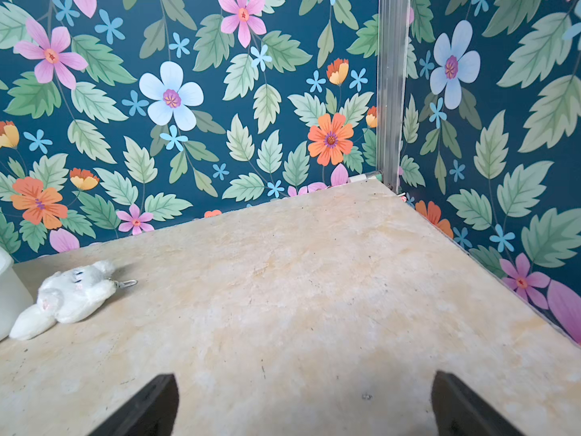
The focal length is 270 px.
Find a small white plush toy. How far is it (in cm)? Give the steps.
Position in the image: (74, 292)
Edges: (52, 275), (69, 323)
Span in pixels = √((69 − 52)² + (323 − 275)²) = 51 px
Real span ≈ 6.0 cm
Distance = focal length × real span / span in pixels = 270 × 6.0 / 51 = 31.8 cm
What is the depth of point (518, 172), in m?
0.30
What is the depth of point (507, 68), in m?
0.29
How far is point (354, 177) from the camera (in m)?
0.52
